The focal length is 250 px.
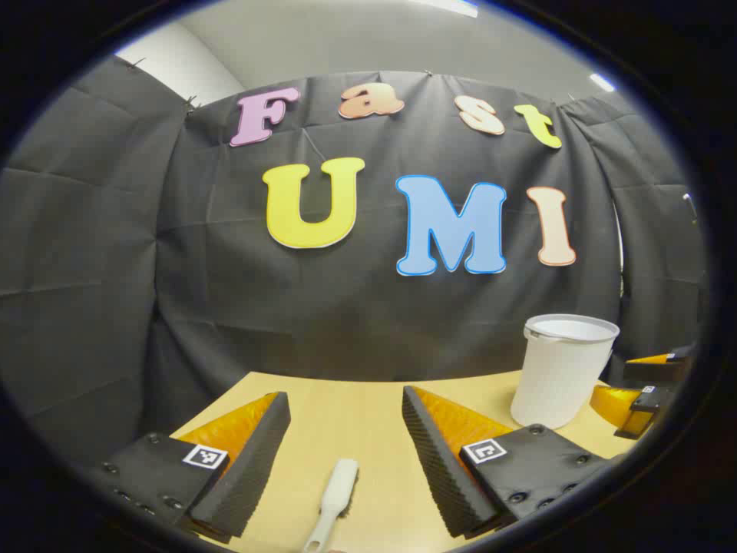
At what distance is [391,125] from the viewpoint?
78.1 cm

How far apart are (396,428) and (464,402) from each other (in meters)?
0.226

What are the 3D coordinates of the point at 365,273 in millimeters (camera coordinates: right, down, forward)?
(-8, -12, 764)

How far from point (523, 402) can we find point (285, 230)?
861 mm

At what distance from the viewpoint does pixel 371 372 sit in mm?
757

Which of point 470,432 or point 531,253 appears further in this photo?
point 531,253

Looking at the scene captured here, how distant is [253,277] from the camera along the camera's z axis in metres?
0.742

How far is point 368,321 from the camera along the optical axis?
2.496 ft

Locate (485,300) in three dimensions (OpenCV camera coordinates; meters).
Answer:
(0.415, 0.094, 0.786)

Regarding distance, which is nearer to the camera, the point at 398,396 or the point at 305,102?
the point at 398,396

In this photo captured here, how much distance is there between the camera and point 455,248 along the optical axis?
0.785 metres

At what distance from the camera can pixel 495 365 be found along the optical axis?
30.55 inches

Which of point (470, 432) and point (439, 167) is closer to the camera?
point (470, 432)

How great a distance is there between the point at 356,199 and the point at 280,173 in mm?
292

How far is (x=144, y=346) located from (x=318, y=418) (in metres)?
0.781

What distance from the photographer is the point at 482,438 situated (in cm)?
8.0

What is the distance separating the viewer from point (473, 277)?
2.593 feet

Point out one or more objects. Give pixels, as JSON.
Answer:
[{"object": "broom", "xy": [333, 500]}]
